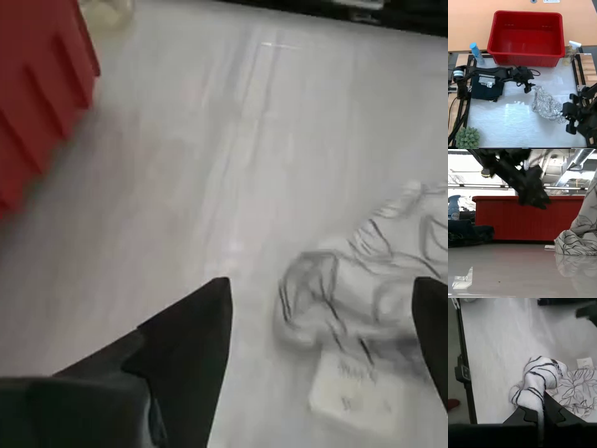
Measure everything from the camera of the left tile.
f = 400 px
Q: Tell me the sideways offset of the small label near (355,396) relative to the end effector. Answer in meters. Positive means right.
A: 0.028
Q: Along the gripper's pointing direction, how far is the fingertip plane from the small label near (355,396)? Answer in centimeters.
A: 7.8
